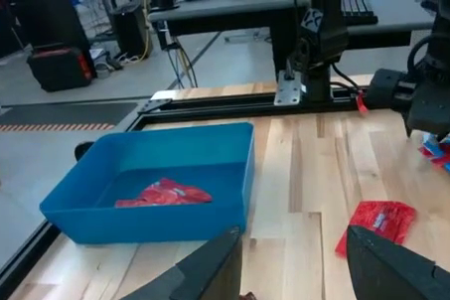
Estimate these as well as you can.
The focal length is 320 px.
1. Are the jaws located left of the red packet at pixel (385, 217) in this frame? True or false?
True
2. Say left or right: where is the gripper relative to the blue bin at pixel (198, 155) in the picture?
Right
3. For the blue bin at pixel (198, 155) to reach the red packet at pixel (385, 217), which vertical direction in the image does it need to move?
Down
